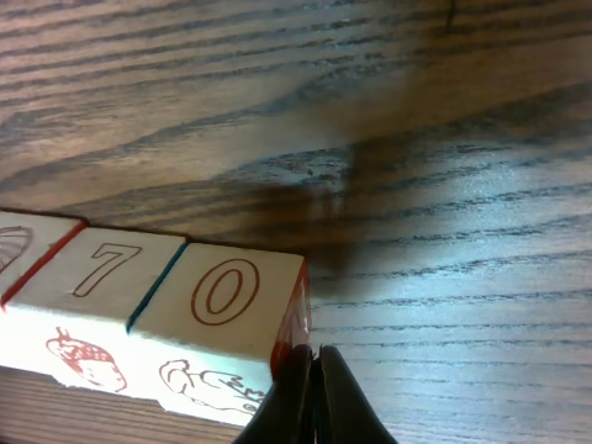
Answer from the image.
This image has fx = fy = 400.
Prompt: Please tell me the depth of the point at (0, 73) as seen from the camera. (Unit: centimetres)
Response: 8.7

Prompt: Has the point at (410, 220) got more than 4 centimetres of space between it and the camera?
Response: yes

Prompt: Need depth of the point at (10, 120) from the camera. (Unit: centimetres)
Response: 9.5

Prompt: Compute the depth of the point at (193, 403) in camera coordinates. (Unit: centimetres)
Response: 9.2

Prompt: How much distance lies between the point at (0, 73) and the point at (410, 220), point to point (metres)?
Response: 0.092

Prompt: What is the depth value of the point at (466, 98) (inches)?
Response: 2.6

